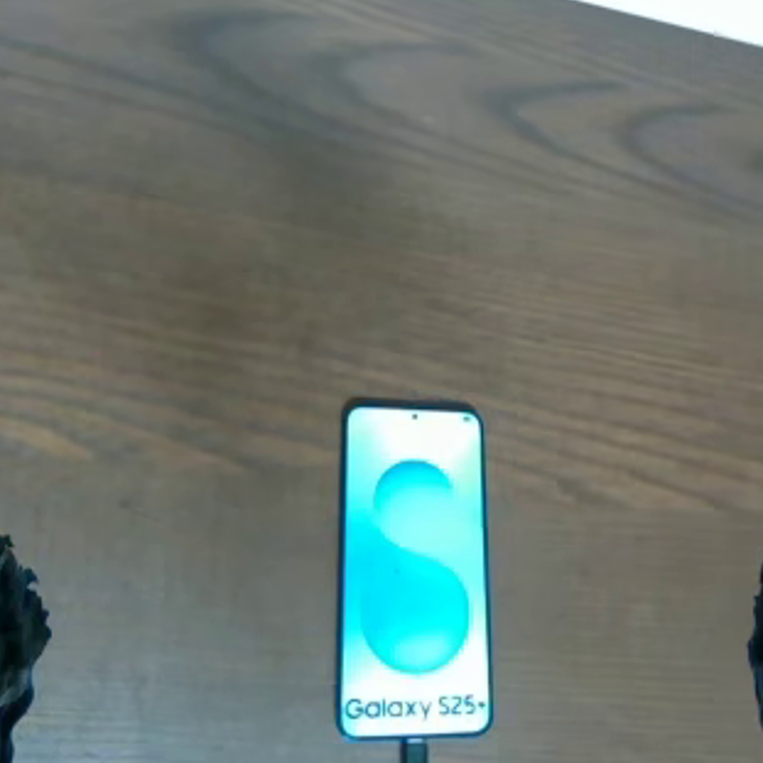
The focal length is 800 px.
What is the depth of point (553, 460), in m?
0.443
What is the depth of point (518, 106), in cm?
52.0
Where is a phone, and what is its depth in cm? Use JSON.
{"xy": [413, 690], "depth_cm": 37.8}
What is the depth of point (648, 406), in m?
0.470
